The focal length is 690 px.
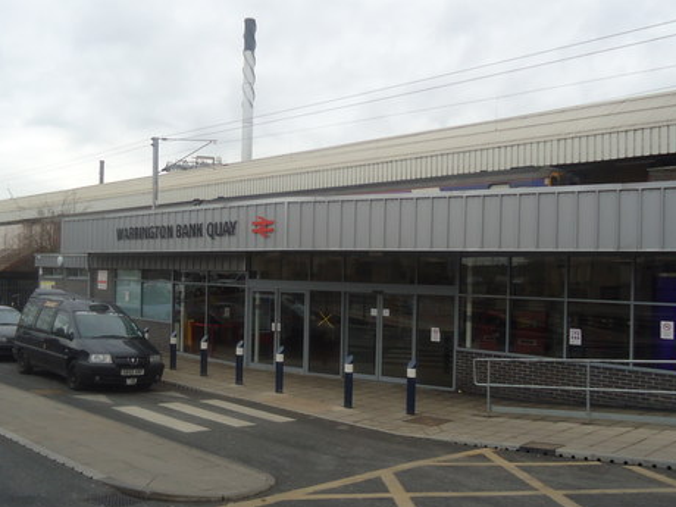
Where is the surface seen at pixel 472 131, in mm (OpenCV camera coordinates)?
(4867, -4438, 25445)

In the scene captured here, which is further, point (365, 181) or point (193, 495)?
point (365, 181)

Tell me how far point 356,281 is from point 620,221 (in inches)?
245

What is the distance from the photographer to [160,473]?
7.33m

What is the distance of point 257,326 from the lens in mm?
17675

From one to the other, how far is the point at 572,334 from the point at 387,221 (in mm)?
3994

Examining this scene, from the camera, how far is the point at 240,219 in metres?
15.8

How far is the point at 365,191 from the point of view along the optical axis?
25850 mm

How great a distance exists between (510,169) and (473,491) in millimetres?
15430

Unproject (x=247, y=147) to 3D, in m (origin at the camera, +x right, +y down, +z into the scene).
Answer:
(-6.64, -7.74, 49.99)

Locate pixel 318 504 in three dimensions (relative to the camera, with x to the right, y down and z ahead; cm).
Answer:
(-20, 245, 663)

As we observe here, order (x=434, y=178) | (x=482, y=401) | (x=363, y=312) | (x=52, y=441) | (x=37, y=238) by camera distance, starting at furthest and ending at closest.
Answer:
(x=37, y=238) → (x=434, y=178) → (x=363, y=312) → (x=482, y=401) → (x=52, y=441)

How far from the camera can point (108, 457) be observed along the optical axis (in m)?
7.93

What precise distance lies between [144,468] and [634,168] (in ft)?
53.9

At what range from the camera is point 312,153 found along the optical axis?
1252 inches

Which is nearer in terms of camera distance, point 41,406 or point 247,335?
point 41,406

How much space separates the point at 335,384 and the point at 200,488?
336 inches

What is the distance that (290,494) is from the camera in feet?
22.9

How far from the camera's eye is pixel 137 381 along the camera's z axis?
13.1 m

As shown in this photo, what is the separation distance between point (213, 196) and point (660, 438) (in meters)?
25.9

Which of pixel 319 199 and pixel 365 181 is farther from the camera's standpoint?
pixel 365 181

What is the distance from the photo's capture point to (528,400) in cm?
1323

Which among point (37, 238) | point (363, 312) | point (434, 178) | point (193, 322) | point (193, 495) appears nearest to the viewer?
point (193, 495)
